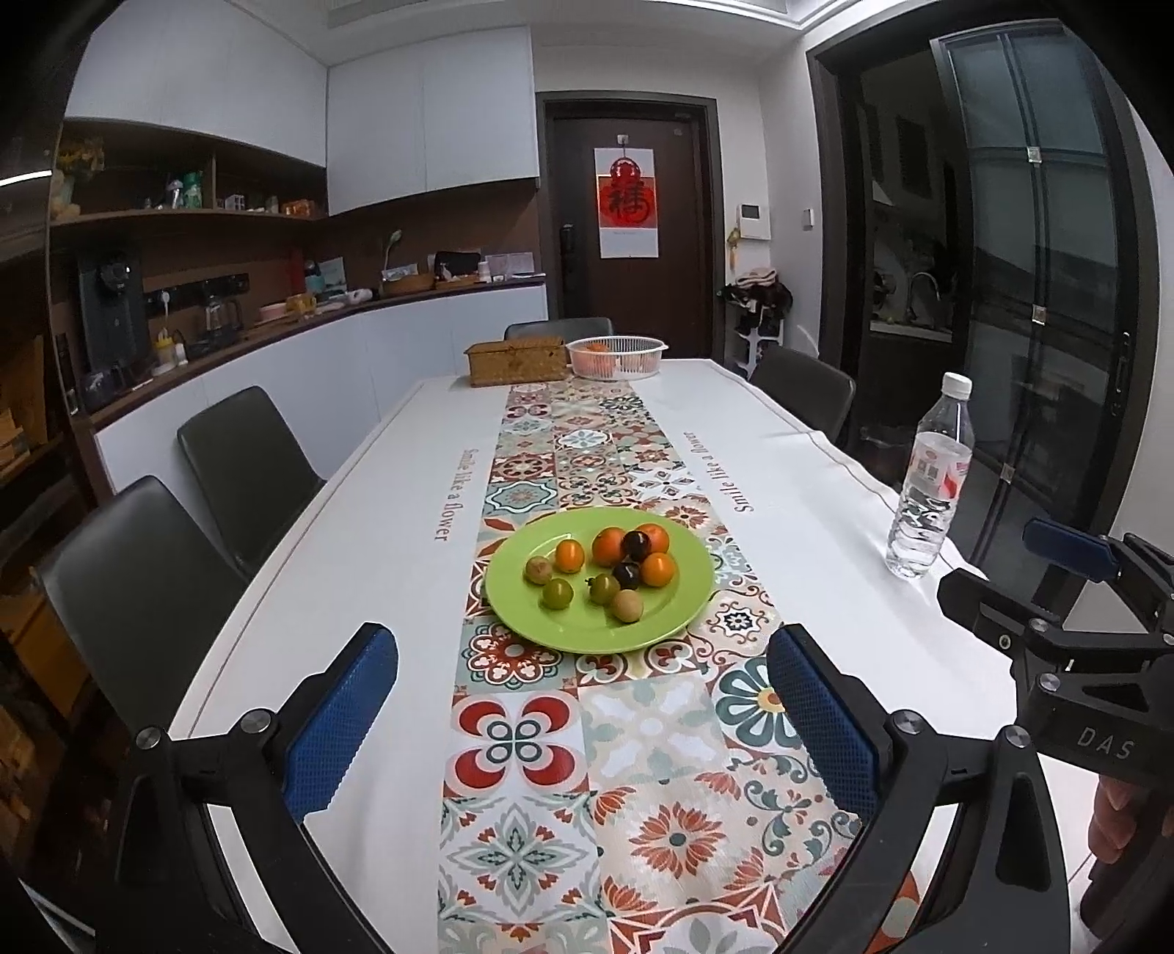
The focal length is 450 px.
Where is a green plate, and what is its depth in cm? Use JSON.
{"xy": [585, 627], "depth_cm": 37.5}
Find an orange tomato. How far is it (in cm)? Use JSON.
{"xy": [658, 568], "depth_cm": 40.8}
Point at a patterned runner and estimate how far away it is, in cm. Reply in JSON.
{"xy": [629, 803], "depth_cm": 23.8}
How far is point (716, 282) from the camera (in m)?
2.178
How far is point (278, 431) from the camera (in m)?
1.019
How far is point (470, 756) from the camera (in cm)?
27.3
